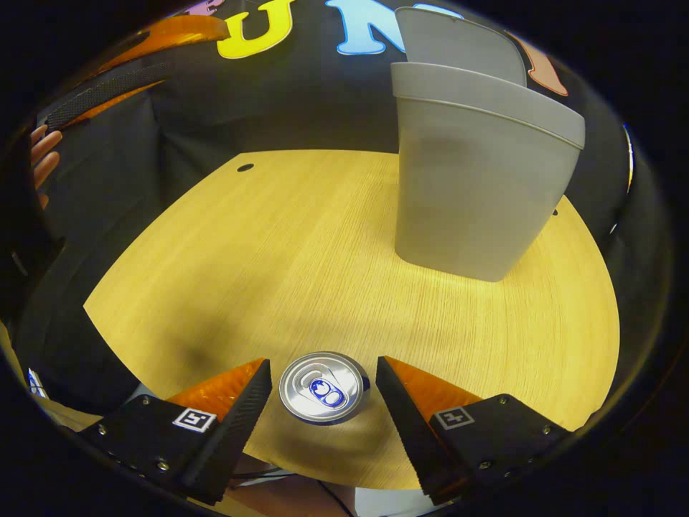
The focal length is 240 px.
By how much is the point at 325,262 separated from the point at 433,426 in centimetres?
27.9

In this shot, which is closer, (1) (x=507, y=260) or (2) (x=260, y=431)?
(2) (x=260, y=431)

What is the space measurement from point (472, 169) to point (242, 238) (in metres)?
0.35

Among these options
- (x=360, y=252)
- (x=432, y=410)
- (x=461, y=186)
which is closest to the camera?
(x=432, y=410)

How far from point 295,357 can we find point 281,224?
25.4 cm

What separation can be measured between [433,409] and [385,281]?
228 millimetres

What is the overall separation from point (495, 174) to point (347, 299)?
23.5 cm

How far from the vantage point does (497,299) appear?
271 mm

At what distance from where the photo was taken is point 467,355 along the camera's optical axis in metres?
0.22

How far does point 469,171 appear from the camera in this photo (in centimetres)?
17.9

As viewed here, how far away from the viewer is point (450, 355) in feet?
0.74

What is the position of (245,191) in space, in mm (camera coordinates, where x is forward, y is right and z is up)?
(477, -227, 180)

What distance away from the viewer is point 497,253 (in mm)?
249

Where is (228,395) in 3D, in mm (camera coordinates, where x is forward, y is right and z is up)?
(87, -58, -80)

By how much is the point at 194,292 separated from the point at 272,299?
0.14 m

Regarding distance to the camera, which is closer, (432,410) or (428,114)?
(432,410)

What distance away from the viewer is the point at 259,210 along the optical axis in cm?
41.9

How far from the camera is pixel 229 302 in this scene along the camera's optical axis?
282mm

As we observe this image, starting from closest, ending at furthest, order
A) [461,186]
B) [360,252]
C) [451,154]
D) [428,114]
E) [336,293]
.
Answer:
[428,114]
[451,154]
[461,186]
[336,293]
[360,252]

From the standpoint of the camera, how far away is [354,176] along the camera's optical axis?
48.8 centimetres

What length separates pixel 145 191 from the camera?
0.67 metres

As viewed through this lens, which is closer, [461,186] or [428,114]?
[428,114]

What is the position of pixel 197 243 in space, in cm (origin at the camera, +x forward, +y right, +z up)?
(36.4, -27.4, 3.4)
